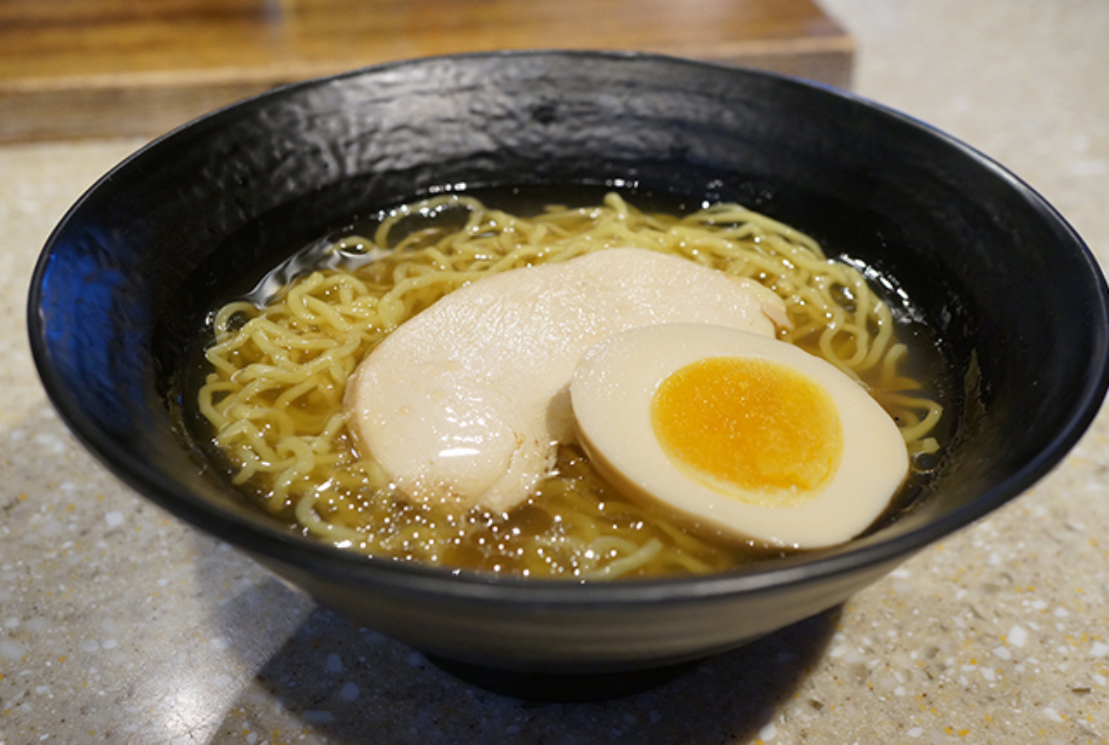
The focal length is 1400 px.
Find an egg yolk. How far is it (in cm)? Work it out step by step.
Pixel: (749, 428)
Opposite edges: (654, 397), (839, 459)
Apparent size = sqrt((839 - 654)**2 + (459 - 397)**2) = 195 px
Actual size ~ 3.1 cm
Depth = focal length * actual size / apparent size = 1400 * 3.1 / 195 = 22.3 cm
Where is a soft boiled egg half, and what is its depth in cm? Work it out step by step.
Pixel: (737, 432)
Opposite edges: (574, 380), (900, 484)
Apparent size = sqrt((900 - 574)**2 + (484 - 380)**2) = 342 px
Actual size ~ 5.5 cm
Depth = focal length * actual size / apparent size = 1400 * 5.5 / 342 = 22.5 cm
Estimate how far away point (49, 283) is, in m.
0.212
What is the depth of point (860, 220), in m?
0.283
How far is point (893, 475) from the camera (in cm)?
22.2
